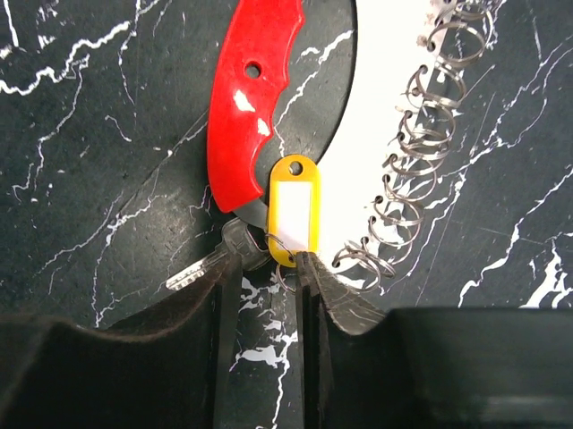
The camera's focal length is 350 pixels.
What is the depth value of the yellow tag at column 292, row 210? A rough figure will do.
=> 0.15 m
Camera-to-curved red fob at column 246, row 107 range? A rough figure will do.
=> 0.14 m
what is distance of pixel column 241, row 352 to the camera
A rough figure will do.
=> 0.17 m
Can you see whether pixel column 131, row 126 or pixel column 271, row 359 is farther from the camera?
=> pixel column 271, row 359
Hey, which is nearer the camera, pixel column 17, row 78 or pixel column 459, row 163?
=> pixel column 17, row 78
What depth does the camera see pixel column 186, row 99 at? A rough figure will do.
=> 0.14 m
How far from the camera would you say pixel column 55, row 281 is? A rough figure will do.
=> 0.15 m
